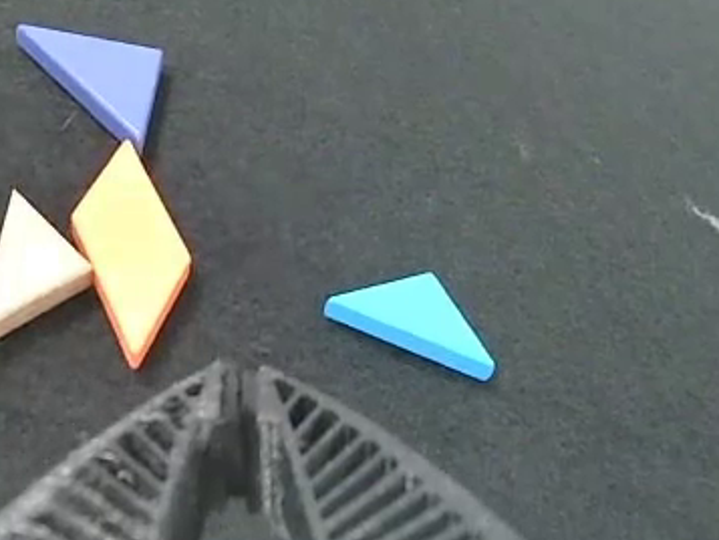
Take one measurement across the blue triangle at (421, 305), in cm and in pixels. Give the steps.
Actual size ≈ 2.3 cm
Endpoints: (404, 349), (434, 276)
Size in pixels = √((434 − 404)² + (349 − 276)²) = 79 px
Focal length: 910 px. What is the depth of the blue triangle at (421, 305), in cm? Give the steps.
Depth = focal length × actual size / size in pixels = 910 × 2.3 / 79 = 26.5 cm
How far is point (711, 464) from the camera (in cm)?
25.5
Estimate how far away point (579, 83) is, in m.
0.368
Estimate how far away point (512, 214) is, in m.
0.305
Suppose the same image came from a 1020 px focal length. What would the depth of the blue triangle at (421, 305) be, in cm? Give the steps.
Depth = focal length × actual size / size in pixels = 1020 × 2.3 / 79 = 29.7 cm
